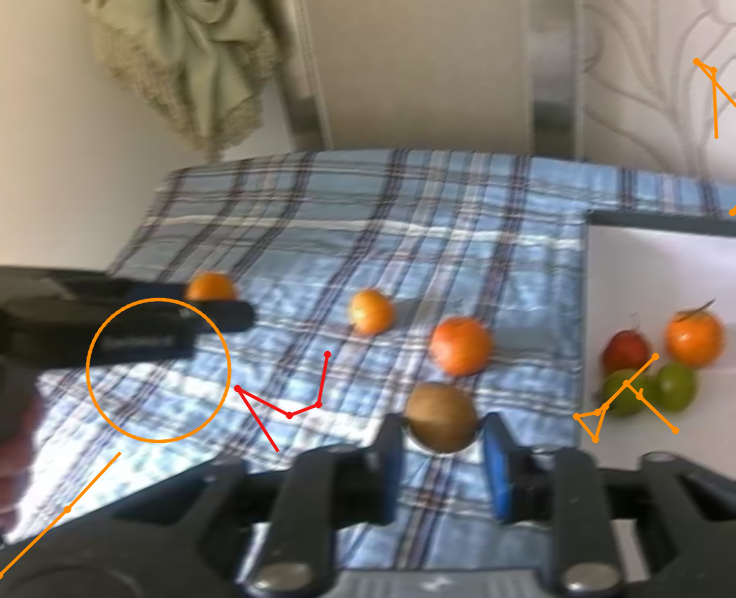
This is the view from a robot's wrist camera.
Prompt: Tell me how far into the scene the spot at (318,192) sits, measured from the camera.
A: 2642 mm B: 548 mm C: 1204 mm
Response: B

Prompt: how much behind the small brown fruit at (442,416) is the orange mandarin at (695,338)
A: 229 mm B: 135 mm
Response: B

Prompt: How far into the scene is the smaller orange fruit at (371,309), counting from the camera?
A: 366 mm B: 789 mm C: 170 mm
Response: A

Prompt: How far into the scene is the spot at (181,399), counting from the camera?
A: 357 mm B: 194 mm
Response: A

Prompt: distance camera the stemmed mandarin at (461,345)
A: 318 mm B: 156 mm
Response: A

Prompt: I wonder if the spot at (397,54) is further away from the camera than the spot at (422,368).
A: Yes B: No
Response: A

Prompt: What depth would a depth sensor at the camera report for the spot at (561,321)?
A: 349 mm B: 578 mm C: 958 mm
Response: A

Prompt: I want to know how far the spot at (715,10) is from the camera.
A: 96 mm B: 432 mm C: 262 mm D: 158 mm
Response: B

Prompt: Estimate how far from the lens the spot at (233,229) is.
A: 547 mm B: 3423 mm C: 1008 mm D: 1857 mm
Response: A

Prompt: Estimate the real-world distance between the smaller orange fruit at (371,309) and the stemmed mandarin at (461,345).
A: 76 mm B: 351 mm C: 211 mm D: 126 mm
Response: A

